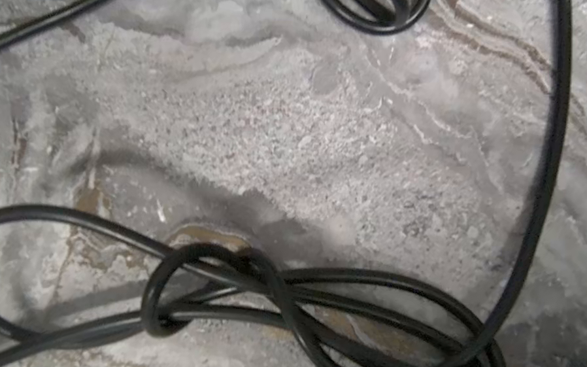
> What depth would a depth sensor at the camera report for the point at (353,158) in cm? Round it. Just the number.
16
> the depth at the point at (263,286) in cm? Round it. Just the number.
14
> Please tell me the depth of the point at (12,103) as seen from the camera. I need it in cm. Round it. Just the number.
18
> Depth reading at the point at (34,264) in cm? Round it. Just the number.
16
